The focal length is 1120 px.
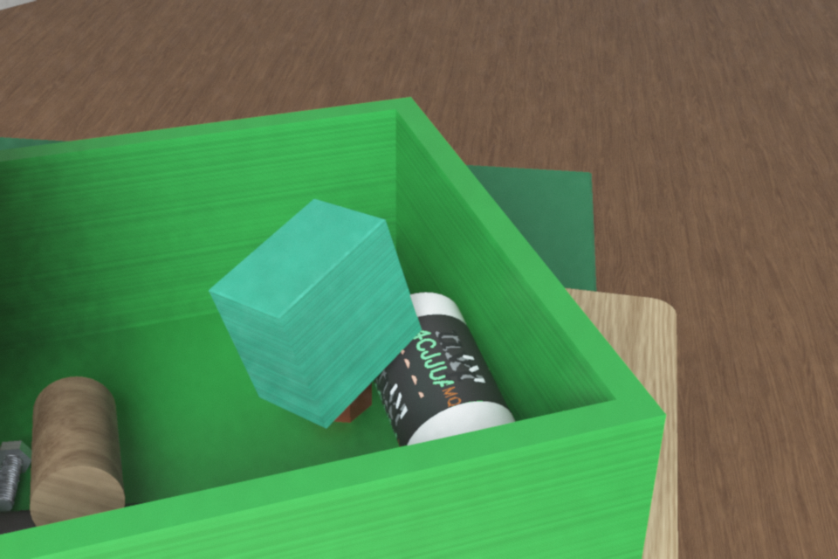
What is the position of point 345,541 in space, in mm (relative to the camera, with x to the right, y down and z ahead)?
(-26, 92, 394)

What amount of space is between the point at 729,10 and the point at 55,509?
3.382m

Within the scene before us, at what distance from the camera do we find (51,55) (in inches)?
124.34

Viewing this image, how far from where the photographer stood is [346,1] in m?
3.560

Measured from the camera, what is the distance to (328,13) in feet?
11.368

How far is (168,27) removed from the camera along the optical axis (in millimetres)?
3351

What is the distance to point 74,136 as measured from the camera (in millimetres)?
2727

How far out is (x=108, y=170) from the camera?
600mm

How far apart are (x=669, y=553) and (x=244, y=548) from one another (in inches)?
8.84

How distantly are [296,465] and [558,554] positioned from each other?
0.554 feet

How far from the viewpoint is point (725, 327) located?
208.4 centimetres

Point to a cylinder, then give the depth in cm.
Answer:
[74, 452], 48.2 cm

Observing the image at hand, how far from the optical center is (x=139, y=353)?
0.635 m

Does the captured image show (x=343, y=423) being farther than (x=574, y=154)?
No

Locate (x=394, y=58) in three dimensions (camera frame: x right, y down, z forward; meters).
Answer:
(-0.070, -0.624, 3.162)

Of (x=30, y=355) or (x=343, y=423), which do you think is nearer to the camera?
(x=343, y=423)

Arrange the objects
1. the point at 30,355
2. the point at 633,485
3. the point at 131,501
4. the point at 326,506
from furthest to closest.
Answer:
the point at 30,355, the point at 131,501, the point at 633,485, the point at 326,506

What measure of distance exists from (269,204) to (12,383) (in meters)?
0.172
